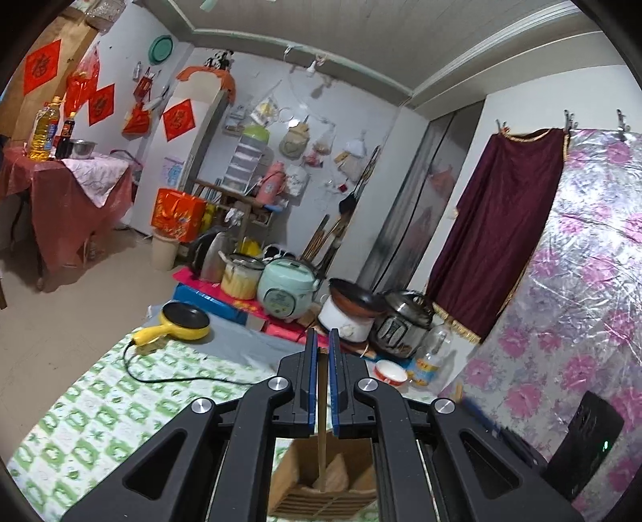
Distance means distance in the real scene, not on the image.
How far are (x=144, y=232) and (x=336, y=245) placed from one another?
196.6 centimetres

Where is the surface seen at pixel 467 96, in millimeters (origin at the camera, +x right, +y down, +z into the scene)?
(1038, -1264, 1195)

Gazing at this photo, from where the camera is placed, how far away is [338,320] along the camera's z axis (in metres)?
0.922

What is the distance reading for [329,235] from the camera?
7.853 feet

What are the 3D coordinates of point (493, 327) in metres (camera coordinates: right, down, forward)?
(0.576, 0.182, 0.675)

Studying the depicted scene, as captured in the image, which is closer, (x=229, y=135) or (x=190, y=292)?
(x=190, y=292)

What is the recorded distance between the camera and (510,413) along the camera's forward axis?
1.584 feet

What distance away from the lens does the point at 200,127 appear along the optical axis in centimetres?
171.3

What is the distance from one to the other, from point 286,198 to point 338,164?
1.995 feet

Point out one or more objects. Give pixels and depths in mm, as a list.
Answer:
- wooden utensil holder [294, 467]: 224 mm
- yellow frying pan [182, 321]: 584 mm

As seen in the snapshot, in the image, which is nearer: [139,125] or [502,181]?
[502,181]

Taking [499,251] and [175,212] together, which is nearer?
[499,251]

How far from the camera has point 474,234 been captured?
3.173ft

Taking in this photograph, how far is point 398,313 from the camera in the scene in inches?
37.77

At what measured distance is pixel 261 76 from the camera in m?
1.868

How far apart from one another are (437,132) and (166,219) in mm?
2402

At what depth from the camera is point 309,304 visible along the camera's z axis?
0.931 metres

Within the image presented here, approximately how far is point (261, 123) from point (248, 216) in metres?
0.985
